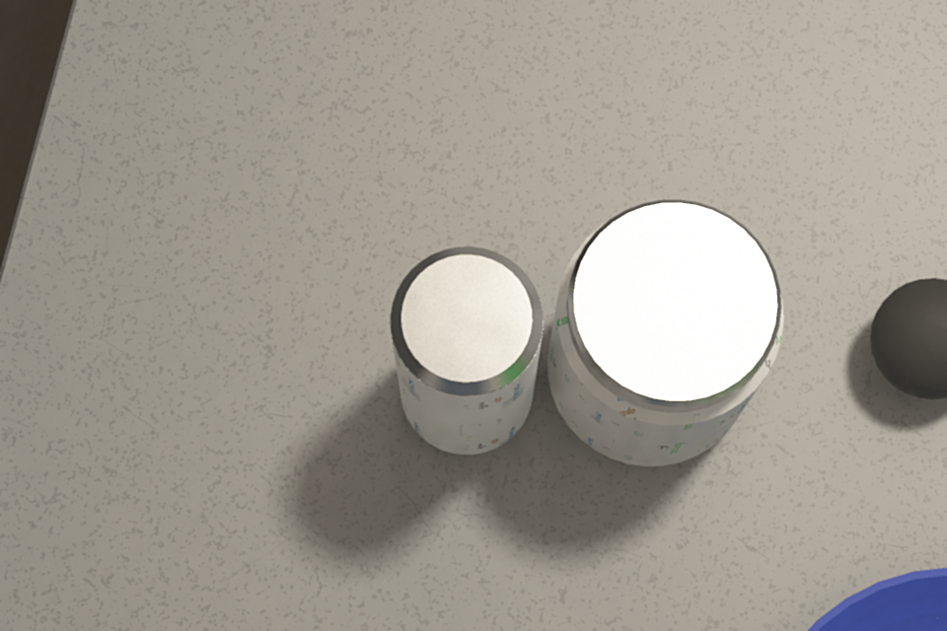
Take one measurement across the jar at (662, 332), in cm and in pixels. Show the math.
Real size: about 8.0 cm
Edge pixels: (566, 268), (754, 393)
Apparent size = sqrt((754 - 566)^2 + (393 - 268)^2) = 226 px
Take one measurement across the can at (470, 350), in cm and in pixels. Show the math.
Real size: about 5.0 cm
Edge pixels: (394, 350), (539, 350)
Apparent size = 539 - 394 = 145 px
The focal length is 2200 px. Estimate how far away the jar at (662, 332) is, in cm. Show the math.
Distance from the camera = focal length * real size / apparent size = 2200 * 8.0 / 226 = 77.9 cm
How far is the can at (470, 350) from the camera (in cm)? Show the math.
Distance from the camera = focal length * real size / apparent size = 2200 * 5.0 / 145 = 75.9 cm
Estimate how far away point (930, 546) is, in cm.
87.5
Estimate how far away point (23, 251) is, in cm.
90.1
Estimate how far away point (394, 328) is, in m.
0.760
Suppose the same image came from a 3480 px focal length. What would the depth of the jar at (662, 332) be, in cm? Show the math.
Distance from the camera = focal length * real size / apparent size = 3480 * 8.0 / 226 = 123.2 cm
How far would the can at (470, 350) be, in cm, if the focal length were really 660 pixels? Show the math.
Distance from the camera = focal length * real size / apparent size = 660 * 5.0 / 145 = 22.8 cm
